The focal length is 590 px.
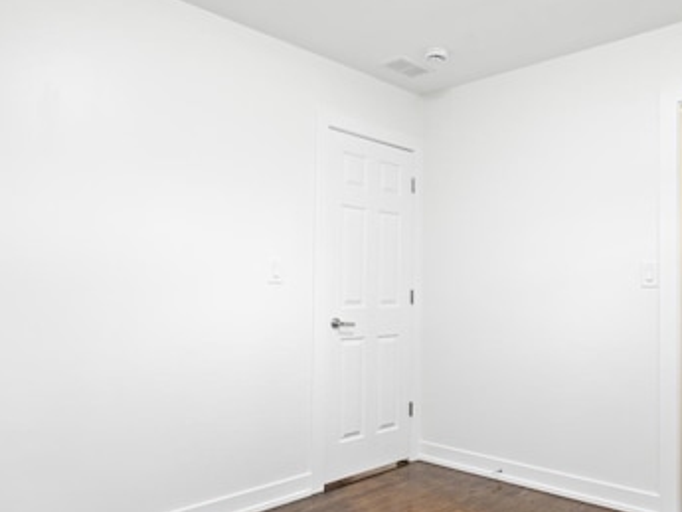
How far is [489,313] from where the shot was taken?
382 centimetres

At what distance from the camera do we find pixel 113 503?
9.49 ft

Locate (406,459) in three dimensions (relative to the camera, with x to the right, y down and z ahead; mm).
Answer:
(477, 1450, 4117)

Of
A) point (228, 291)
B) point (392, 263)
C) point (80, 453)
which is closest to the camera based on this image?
point (80, 453)

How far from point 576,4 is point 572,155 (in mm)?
867

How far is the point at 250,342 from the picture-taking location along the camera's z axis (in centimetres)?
340

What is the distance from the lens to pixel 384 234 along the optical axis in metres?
4.09

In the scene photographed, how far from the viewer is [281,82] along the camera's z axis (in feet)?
11.9

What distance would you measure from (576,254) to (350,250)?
4.70 ft

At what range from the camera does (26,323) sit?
273cm

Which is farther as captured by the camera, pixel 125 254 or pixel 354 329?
pixel 354 329

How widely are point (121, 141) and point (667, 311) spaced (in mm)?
2838

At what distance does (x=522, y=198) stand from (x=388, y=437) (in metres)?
1.86

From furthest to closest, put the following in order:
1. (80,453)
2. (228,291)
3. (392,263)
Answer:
(392,263) → (228,291) → (80,453)

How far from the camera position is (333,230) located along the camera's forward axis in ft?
12.5

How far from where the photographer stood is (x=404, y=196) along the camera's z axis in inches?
166

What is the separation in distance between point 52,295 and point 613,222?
2.80 meters

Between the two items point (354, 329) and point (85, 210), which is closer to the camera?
point (85, 210)

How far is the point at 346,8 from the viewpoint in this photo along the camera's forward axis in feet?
10.3

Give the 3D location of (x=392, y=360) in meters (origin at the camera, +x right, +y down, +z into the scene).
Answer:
(0.38, 0.73, 4.09)

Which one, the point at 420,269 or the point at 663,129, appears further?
the point at 420,269

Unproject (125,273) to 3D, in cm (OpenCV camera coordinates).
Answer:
(-97, 9, 301)

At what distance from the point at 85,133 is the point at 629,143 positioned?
8.92 ft
